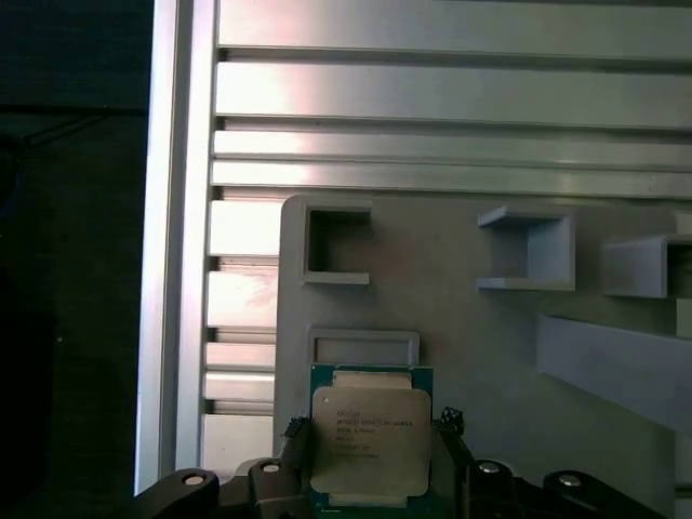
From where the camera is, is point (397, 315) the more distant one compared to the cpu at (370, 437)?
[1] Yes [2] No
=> [1]
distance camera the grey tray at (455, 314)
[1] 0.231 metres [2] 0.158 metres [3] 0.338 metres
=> [1]
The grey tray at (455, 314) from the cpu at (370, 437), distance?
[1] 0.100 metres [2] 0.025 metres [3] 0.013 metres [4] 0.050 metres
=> [1]
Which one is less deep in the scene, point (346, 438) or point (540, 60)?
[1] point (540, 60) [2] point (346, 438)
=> [2]
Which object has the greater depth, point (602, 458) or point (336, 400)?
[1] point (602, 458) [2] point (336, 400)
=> [1]
